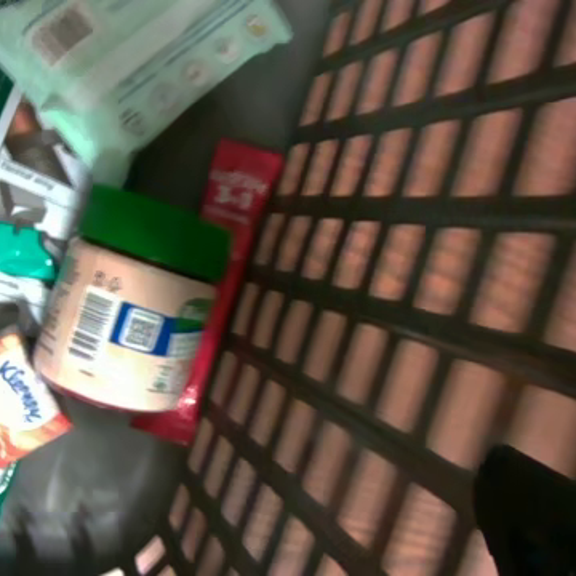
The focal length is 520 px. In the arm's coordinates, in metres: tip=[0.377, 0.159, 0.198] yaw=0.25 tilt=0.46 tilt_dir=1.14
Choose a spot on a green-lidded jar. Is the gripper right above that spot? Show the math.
Green-lidded jar: at (144, 269)
Spot straight below the gripper: (134, 344)
Offset right in the picture: about 0.003 m
Offset up in the picture: about 0.029 m
Picture right, in the arm's axes = (cos(yaw), sin(yaw)) = (cos(0.25), sin(0.25)) = (0.969, 0.247)
Picture up, in the arm's axes = (-sin(yaw), cos(yaw)) = (-0.247, 0.969)
Move = offset right * picture right + offset up * picture up = 0.003 * (0.969, 0.247) + 0.029 * (-0.247, 0.969) = (-0.004, 0.029) m
Goal = tip + move = (0.377, 0.159) + (-0.004, 0.029) = (0.373, 0.188) m
Length of the move = sqrt((-0.004)^2 + 0.029^2) = 0.029 m
Lined up (within 0.02 m)? 0.029 >= 0.02, so no
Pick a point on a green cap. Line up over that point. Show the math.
Green cap: at (133, 224)
Spot straight below the gripper: (134, 344)
Offset right in the picture: about 0.000 m
Offset up in the picture: about 0.047 m
Picture right, in the arm's axes = (cos(yaw), sin(yaw)) = (cos(0.25), sin(0.25)) = (0.969, 0.247)
Picture up, in the arm's axes = (-sin(yaw), cos(yaw)) = (-0.247, 0.969)
Move = offset right * picture right + offset up * picture up = 0.000 * (0.969, 0.247) + 0.047 * (-0.247, 0.969) = (-0.012, 0.046) m
Goal = tip + move = (0.377, 0.159) + (-0.012, 0.046) = (0.365, 0.205) m
Length of the move = sqrt((-0.012)^2 + 0.046^2) = 0.048 m
Lined up before moving (within 0.02 m)? 0.048 >= 0.02, so no
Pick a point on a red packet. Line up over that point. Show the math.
Red packet: at (247, 167)
Spot straight below the gripper: (134, 344)
Offset right in the picture: about 0.064 m
Offset up in the picture: about 0.078 m
Picture right, in the arm's axes = (cos(yaw), sin(yaw)) = (cos(0.25), sin(0.25)) = (0.969, 0.247)
Picture up, in the arm's axes = (-sin(yaw), cos(yaw)) = (-0.247, 0.969)
Move = offset right * picture right + offset up * picture up = 0.064 * (0.969, 0.247) + 0.078 * (-0.247, 0.969) = (0.043, 0.091) m
Goal = tip + move = (0.377, 0.159) + (0.043, 0.091) = (0.420, 0.250) m
Length of the move = sqrt(0.043^2 + 0.091^2) = 0.101 m
Lined up before moving (within 0.02 m)? 0.101 >= 0.02, so no
